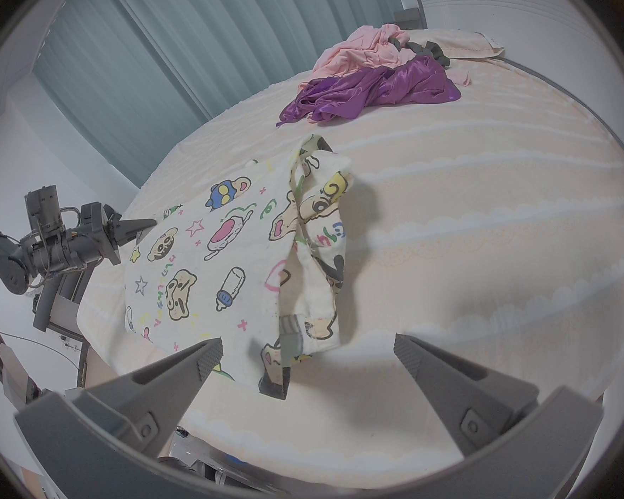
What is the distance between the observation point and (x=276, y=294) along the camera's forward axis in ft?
0.320

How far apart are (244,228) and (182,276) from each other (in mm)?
79

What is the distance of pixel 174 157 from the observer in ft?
2.578

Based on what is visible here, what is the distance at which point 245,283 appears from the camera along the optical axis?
121mm

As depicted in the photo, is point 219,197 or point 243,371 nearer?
point 243,371

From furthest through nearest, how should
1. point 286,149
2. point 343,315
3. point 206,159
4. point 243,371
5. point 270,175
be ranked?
1. point 206,159
2. point 286,149
3. point 270,175
4. point 343,315
5. point 243,371

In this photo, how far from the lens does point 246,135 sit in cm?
40.9

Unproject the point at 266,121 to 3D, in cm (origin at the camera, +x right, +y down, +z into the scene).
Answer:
(-11.8, -34.0, 41.7)

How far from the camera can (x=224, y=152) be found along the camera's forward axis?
15.72 inches

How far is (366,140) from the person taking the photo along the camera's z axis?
0.711 feet

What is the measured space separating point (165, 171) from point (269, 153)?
2.541 feet

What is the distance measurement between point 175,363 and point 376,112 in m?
0.370

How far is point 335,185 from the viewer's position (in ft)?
0.373

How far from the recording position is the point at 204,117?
49.07 inches

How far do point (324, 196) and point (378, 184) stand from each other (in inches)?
3.22

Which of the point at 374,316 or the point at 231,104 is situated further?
the point at 231,104

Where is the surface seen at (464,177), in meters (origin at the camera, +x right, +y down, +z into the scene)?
(0.145, -0.067, 0.138)

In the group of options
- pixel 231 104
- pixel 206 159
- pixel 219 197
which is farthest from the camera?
pixel 231 104

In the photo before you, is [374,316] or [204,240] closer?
[374,316]

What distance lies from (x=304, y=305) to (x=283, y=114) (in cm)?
42.9

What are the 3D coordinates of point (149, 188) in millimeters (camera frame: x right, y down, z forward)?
(-790, -302, 678)

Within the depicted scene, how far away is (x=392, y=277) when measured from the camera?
0.401 ft

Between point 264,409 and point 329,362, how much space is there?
0.061 metres
